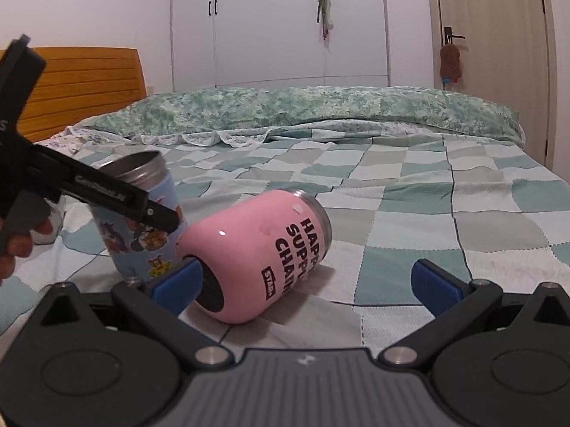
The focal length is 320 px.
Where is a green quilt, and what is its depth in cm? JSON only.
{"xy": [307, 107], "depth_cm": 101.5}
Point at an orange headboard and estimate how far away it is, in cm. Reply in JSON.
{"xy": [70, 81], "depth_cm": 140.4}
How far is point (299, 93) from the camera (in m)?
1.08
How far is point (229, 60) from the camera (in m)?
2.27
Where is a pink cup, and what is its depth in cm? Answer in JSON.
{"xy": [259, 254], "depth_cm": 20.7}
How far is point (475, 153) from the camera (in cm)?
64.7
